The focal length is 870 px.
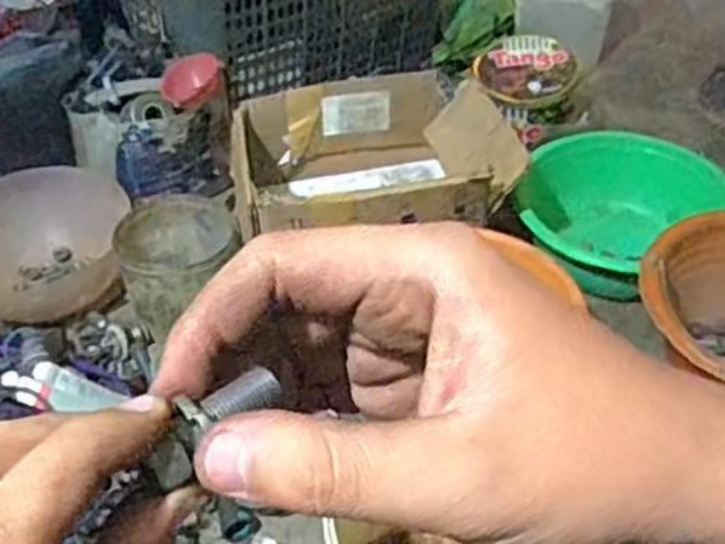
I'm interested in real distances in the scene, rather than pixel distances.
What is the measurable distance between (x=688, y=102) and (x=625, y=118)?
93 mm

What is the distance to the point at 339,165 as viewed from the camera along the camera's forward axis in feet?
3.72

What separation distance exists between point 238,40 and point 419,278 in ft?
3.51

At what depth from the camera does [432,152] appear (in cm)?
113.5

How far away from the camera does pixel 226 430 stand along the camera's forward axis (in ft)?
0.65

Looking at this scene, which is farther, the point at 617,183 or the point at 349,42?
the point at 349,42

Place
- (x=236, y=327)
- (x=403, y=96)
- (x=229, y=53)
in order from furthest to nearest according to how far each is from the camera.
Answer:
1. (x=229, y=53)
2. (x=403, y=96)
3. (x=236, y=327)

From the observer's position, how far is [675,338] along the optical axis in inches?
33.04

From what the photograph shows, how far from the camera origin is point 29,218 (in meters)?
1.14

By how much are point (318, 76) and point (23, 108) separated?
41.9 cm

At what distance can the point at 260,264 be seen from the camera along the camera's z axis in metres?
0.22

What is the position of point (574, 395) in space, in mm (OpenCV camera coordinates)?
(50, 29, 208)

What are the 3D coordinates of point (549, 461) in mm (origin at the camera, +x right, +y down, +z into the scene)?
(43, 43, 200)

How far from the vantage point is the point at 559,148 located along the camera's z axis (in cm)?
114.6

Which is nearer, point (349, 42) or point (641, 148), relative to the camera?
point (641, 148)

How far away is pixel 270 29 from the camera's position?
48.38 inches

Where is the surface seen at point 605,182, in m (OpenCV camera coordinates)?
(0.321, -0.118, 1.157)

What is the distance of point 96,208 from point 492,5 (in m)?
0.75

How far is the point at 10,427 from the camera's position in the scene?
0.19 m

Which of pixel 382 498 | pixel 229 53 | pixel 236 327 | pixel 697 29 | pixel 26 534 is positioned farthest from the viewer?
pixel 697 29

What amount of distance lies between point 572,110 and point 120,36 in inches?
24.16

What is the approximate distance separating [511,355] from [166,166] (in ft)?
3.22

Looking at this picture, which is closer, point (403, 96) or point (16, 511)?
point (16, 511)
